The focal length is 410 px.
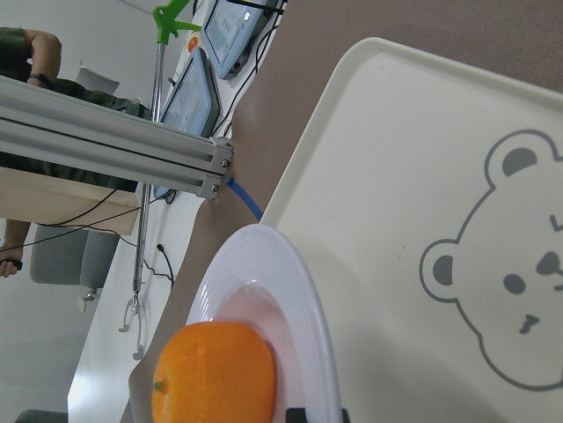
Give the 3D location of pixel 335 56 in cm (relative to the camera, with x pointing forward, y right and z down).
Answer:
(32.4, 4.3, -12.2)

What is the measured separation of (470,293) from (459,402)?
0.05 m

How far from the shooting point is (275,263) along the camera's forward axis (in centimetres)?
17.1

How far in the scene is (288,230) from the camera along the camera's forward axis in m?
0.32

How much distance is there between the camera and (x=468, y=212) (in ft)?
0.65

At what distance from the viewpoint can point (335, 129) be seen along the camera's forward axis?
0.969 ft

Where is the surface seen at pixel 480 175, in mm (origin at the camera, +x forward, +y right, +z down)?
(197, 96, -17)

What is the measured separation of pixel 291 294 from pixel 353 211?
120 mm

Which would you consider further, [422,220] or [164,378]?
[422,220]

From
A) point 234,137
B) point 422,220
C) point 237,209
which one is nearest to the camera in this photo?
point 422,220

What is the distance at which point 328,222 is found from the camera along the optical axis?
280 millimetres

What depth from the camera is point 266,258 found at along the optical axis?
0.588ft

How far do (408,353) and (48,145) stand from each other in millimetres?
359

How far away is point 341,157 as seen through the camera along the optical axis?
284 millimetres

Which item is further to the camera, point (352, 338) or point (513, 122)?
point (352, 338)

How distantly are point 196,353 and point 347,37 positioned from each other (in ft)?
0.84

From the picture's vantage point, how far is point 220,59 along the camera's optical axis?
64.0 centimetres

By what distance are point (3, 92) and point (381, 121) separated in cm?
32.0

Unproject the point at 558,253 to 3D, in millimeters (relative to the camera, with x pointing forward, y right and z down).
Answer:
(164, 112, 18)

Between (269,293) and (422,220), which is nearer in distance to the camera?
(269,293)

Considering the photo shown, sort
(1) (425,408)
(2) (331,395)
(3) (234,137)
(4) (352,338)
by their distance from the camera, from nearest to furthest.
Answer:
(2) (331,395), (1) (425,408), (4) (352,338), (3) (234,137)

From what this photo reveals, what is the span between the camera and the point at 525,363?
0.17 meters

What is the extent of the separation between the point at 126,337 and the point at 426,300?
2.464 ft
